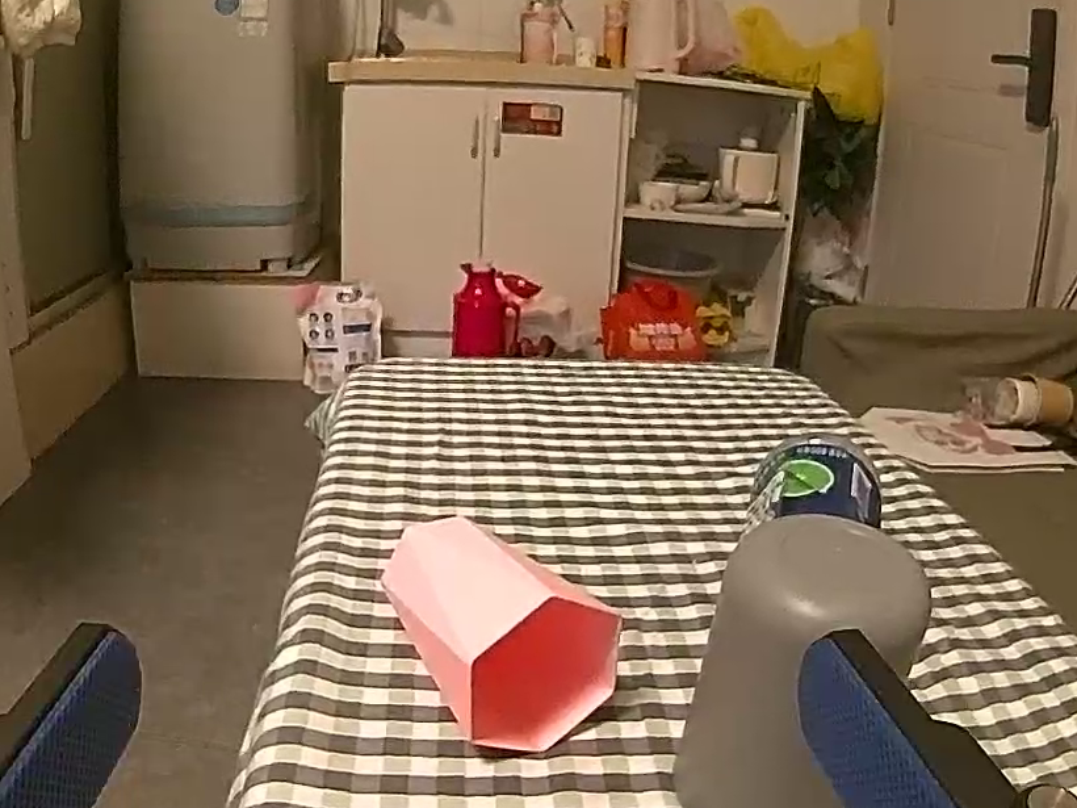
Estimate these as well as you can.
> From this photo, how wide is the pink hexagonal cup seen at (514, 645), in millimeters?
60 millimeters.
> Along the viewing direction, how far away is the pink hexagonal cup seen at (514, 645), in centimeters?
26.5 centimeters.
